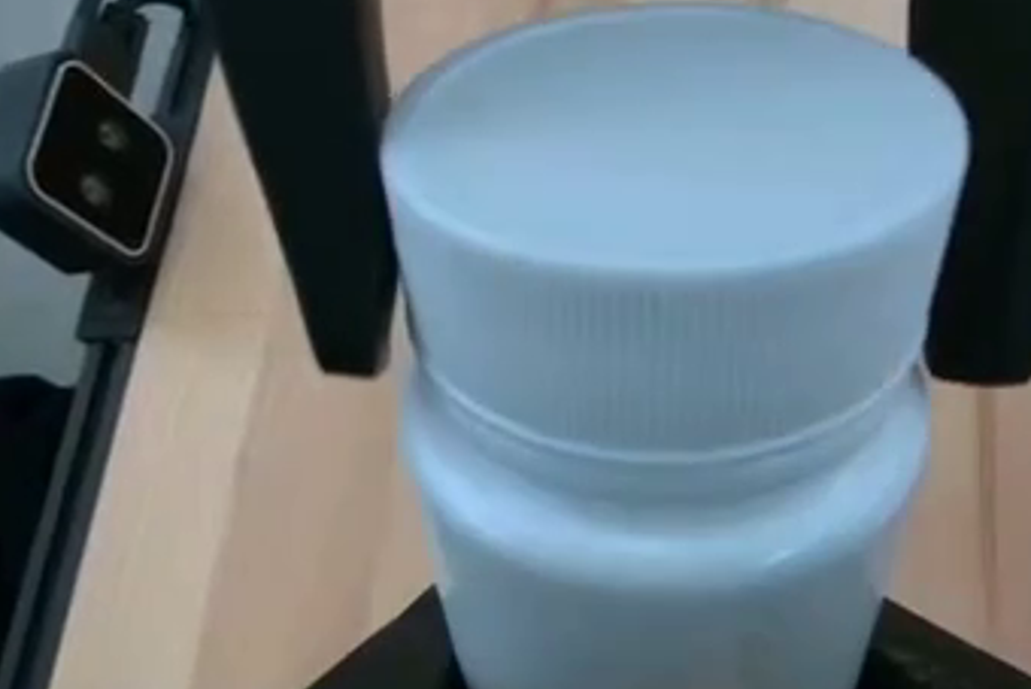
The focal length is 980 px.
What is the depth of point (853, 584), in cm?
6.8
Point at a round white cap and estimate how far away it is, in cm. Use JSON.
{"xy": [674, 171], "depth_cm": 5.5}
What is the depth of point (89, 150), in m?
0.272
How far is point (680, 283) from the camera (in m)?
0.050
